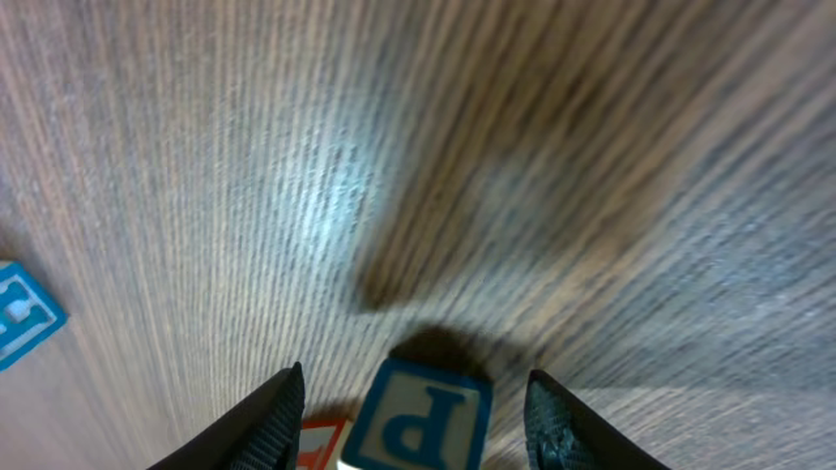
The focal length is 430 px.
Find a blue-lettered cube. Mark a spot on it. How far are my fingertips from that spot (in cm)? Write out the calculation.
Where the fingertips would meet: pixel (413, 389), depth ≈ 9.5 cm
Blue-lettered cube: pixel (419, 430), depth ≈ 9.6 cm
Ahead = object depth - fingertip depth = 9.6 - 9.5 = 0.1 cm
Right of the fingertips ≈ 0.2 cm
Down from the fingertips ≈ 1.0 cm
Distance = √(ahead² + right² + down²) = √(0.1² + 0.2² + 1.0²) = 1.0 cm
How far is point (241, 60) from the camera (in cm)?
7.5
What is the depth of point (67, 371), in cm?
20.1
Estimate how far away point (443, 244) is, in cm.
8.4
